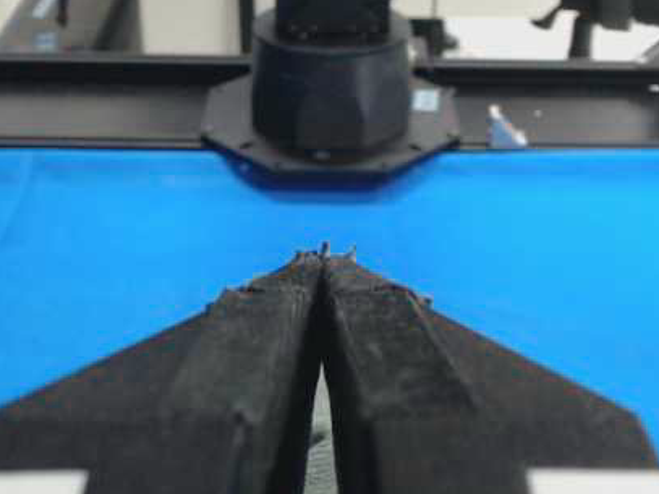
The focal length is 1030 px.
the point at column 484, row 250 distance to camera	27.8 inches
depth of the point at column 345, row 106	29.0 inches
farther one between the point at column 314, row 130 and the point at column 638, row 371	the point at column 314, row 130
spatial distance the point at column 473, row 89 to the point at column 345, row 106	8.3 inches
est. distance the point at column 638, row 371 to the point at column 378, row 20	11.7 inches
closest to lens, the point at column 473, row 89 or the point at column 475, row 250	the point at column 475, row 250
measured depth of the point at column 378, row 20	28.4 inches
d(the point at column 314, row 130, the point at column 475, row 250)	5.7 inches
